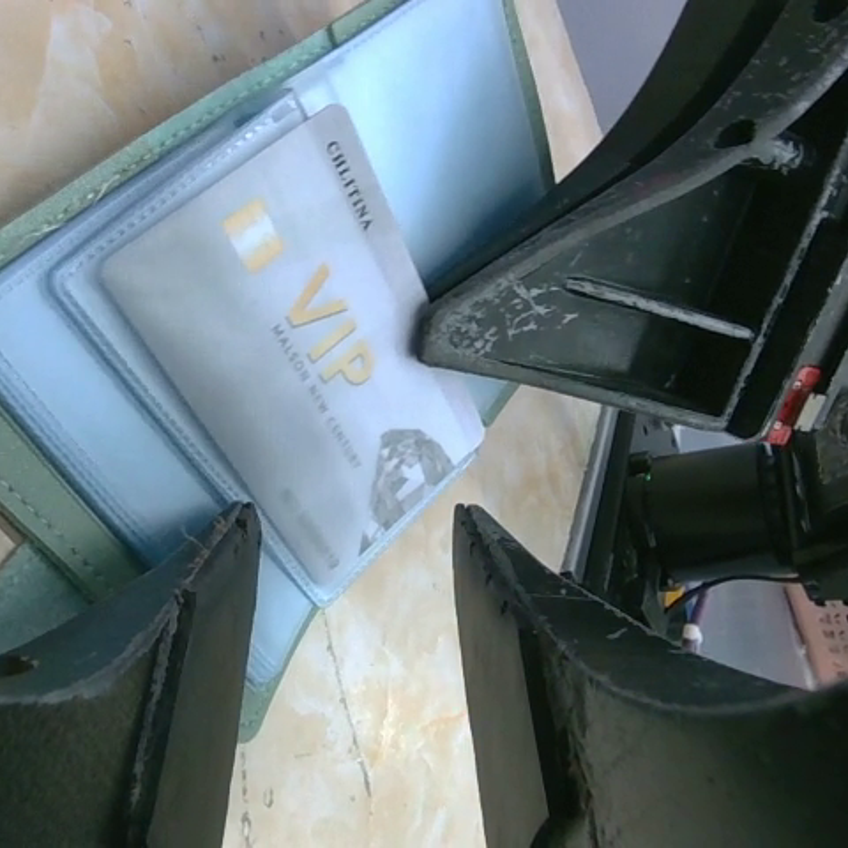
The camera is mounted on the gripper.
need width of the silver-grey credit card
6 cm wide.
